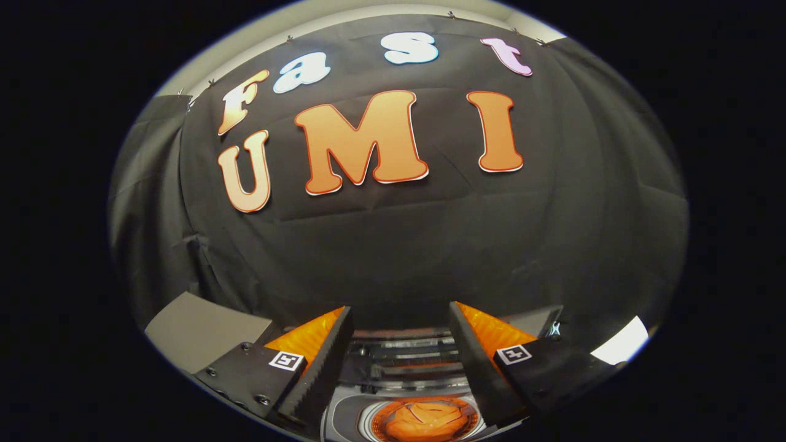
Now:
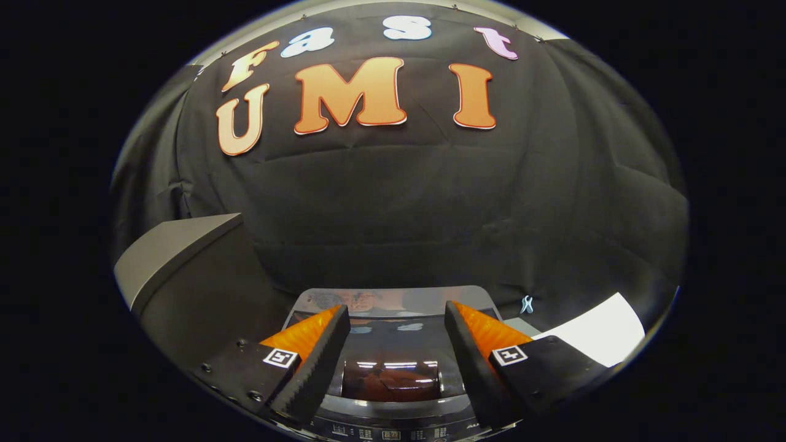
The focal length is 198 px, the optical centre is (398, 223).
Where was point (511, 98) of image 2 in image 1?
[534, 127]
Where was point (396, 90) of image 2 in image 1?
[413, 135]
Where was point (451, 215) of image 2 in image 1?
[481, 266]
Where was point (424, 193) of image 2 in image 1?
[453, 249]
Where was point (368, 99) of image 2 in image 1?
[383, 149]
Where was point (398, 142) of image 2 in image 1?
[421, 199]
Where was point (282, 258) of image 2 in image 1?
[313, 311]
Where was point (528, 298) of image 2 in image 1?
[555, 324]
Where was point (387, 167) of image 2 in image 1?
[413, 226]
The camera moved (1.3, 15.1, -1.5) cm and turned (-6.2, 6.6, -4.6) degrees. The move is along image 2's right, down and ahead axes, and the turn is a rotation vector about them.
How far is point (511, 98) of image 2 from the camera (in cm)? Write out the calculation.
In image 1: (534, 127)
Lens distortion: too large to triangulate
Depth ≈ 49.3 cm
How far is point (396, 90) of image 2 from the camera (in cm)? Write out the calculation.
In image 1: (413, 135)
Lens distortion: too large to triangulate
Depth ≈ 49.0 cm
